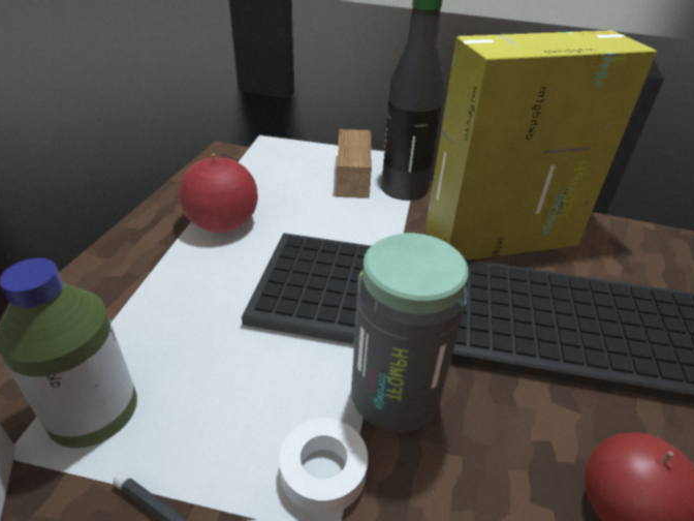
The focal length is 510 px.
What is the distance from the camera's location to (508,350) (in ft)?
1.394

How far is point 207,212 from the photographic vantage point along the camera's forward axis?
1.700ft

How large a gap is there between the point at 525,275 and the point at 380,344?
0.238m

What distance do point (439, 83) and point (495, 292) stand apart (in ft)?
0.768

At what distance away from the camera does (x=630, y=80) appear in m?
0.450

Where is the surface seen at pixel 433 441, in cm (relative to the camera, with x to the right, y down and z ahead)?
(6.4, 13.4, 37.6)

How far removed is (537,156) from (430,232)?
0.464ft

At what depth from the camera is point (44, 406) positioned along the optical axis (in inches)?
12.99

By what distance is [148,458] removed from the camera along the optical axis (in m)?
0.357

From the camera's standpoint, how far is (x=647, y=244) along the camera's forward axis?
1.896ft

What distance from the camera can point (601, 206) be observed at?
6.142ft

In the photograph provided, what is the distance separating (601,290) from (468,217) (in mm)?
143

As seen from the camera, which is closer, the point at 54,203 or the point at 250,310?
the point at 250,310

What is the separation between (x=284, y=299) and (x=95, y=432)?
183 millimetres

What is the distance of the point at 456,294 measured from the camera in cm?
30.3

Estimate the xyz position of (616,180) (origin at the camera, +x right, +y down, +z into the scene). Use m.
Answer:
(0.947, -0.282, 1.800)

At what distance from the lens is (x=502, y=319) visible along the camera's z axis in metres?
0.456

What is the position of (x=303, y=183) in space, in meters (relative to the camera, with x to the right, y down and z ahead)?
(-0.057, -0.099, 0.653)

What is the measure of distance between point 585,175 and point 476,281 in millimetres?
154
